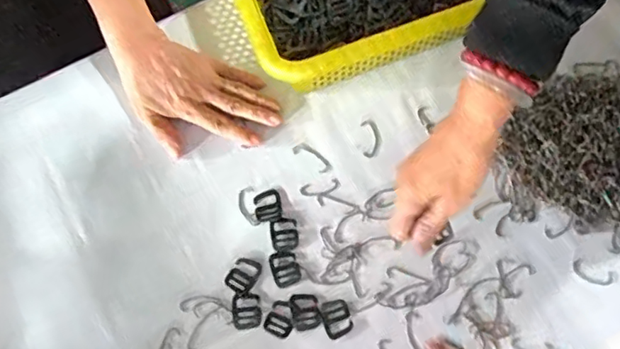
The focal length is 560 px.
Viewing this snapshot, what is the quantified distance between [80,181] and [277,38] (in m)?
0.242

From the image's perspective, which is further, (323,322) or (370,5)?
(370,5)

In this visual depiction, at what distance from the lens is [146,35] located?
22.39 inches

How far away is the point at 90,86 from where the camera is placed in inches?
23.71

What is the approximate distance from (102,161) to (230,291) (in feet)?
0.609

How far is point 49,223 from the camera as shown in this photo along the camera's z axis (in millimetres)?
557

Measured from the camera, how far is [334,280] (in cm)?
51.8

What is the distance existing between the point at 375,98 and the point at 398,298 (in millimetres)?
204

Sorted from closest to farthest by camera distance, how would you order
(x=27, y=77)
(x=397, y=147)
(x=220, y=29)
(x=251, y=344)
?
(x=251, y=344)
(x=397, y=147)
(x=220, y=29)
(x=27, y=77)

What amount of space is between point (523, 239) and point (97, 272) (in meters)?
0.403

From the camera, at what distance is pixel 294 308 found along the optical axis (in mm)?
509

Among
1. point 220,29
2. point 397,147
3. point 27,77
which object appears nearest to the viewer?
point 397,147

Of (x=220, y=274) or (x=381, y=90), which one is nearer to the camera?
(x=220, y=274)

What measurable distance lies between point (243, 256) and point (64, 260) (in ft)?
0.555

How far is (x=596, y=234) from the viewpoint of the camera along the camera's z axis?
51.5 centimetres

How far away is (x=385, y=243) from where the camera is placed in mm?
526

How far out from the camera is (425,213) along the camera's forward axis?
17.29 inches

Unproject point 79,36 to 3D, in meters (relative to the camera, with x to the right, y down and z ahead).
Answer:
(-0.304, -0.182, 0.771)

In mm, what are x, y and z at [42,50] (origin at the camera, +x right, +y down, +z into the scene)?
(-342, -158, 746)

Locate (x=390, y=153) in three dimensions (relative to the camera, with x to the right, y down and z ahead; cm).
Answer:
(8.0, -2.1, 55.9)

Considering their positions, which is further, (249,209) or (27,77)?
(27,77)

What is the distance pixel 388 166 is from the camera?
0.555 metres

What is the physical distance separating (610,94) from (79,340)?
55.5cm
